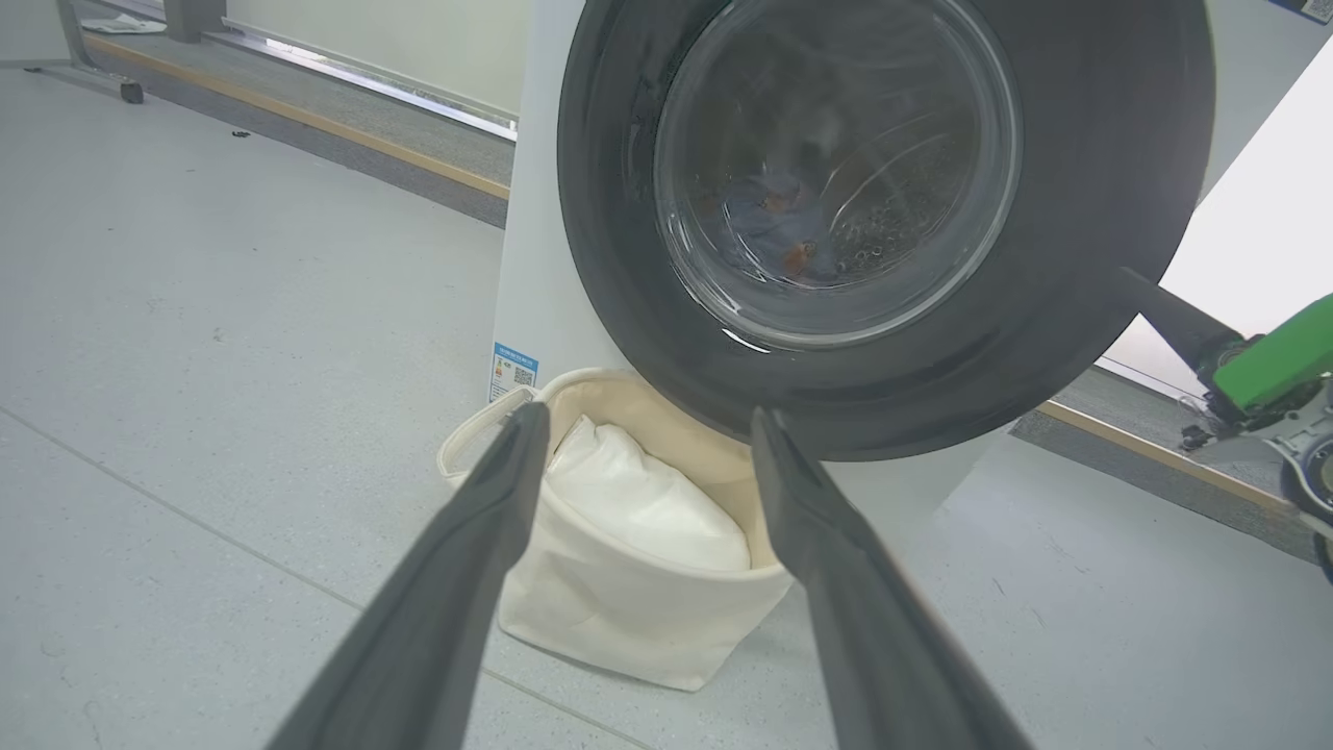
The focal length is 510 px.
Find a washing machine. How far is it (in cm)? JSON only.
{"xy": [881, 288], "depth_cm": 51.5}
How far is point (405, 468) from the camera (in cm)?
67.1
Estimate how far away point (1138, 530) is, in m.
0.971
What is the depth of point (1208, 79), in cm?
31.6
